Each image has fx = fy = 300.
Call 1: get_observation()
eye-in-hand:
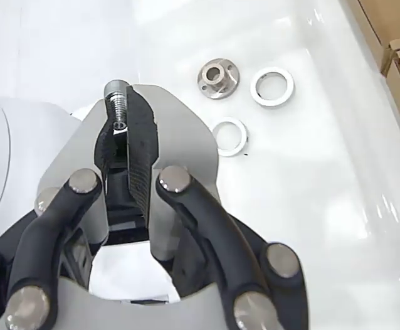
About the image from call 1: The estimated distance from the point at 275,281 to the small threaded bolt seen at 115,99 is 8.8 centimeters.
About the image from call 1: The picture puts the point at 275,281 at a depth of 7.7 centimeters.
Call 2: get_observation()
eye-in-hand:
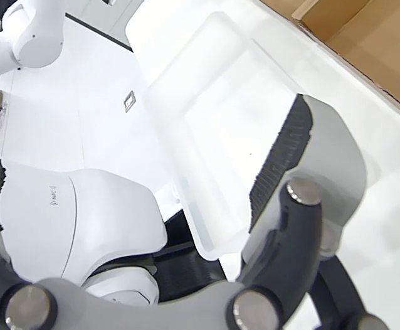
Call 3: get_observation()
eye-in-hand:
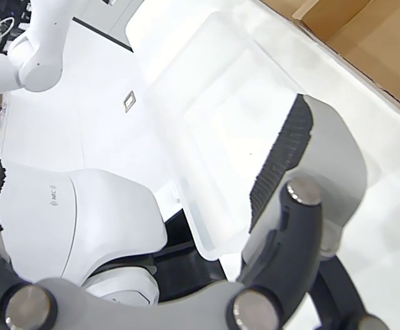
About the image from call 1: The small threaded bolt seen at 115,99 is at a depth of 12.2 centimeters.
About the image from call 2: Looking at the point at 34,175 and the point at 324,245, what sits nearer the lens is the point at 324,245.
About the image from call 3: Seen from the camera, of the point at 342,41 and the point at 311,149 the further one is the point at 342,41.
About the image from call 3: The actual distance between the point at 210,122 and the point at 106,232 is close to 25.2 centimeters.
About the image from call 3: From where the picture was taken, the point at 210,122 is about 53.3 centimeters away.
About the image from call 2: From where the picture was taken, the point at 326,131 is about 9.0 centimeters away.
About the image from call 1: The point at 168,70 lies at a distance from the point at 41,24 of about 161.8 centimeters.
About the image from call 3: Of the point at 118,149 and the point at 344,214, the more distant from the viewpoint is the point at 118,149.
